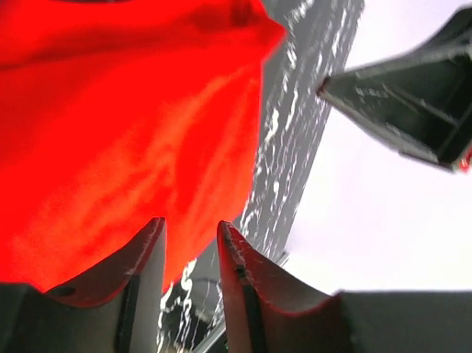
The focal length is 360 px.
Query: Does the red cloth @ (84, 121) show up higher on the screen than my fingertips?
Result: Yes.
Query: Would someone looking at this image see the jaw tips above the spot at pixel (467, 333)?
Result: Yes.
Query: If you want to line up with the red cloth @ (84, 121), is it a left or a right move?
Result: It's left for the red cloth @ (84, 121).
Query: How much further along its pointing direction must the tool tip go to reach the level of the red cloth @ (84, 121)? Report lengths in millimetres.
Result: Looks like 47 millimeters.
